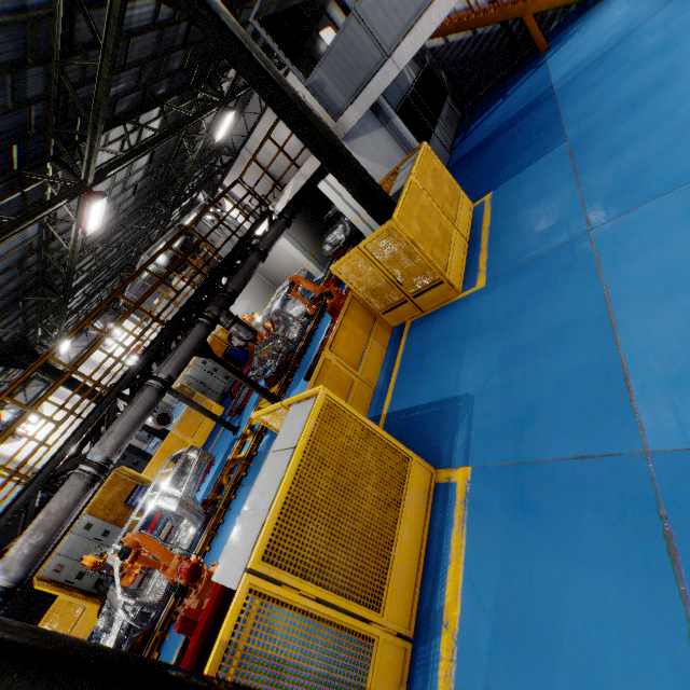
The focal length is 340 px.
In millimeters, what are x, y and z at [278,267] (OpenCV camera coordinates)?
(-3739, -4347, 19453)

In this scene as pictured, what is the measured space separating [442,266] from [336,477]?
5.13 metres

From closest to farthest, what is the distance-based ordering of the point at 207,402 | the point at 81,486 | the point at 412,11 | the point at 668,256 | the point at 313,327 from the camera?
1. the point at 668,256
2. the point at 81,486
3. the point at 412,11
4. the point at 313,327
5. the point at 207,402

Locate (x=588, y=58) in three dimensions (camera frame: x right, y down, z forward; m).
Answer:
(7.27, -8.56, 10.32)

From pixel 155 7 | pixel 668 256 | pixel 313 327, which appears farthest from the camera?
pixel 313 327

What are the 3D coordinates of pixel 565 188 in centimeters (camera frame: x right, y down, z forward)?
(452, -321, 707)

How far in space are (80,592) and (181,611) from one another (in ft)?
34.2

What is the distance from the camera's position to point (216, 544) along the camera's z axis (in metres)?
8.68

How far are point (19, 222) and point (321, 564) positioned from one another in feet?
33.7

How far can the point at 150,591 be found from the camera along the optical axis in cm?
898

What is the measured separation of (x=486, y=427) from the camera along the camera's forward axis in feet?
16.0

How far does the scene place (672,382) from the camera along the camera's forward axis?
3553 millimetres

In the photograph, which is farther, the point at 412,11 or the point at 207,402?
the point at 207,402

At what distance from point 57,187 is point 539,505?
14.5 meters

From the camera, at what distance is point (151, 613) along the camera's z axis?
762cm

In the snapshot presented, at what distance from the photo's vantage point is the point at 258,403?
12.4 m

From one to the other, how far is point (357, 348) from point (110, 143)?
11044 millimetres

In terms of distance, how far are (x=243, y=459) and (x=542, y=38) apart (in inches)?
764

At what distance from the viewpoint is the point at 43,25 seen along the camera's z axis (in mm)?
6574

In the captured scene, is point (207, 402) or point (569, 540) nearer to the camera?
point (569, 540)

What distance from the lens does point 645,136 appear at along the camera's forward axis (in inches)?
245

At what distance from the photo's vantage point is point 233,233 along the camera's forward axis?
11.0 meters

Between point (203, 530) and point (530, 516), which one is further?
point (203, 530)
